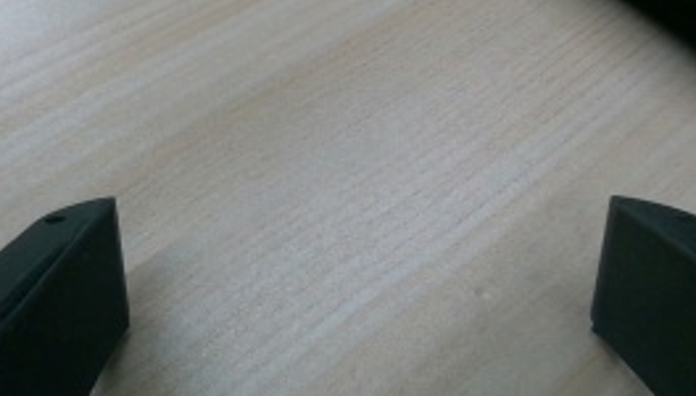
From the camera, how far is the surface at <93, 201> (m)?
0.085 metres

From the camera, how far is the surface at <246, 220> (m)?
0.115 metres

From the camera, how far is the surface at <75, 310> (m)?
0.074 metres

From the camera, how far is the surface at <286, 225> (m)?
0.115 metres

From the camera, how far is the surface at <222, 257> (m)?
0.112 metres

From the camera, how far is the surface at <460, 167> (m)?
0.125 metres

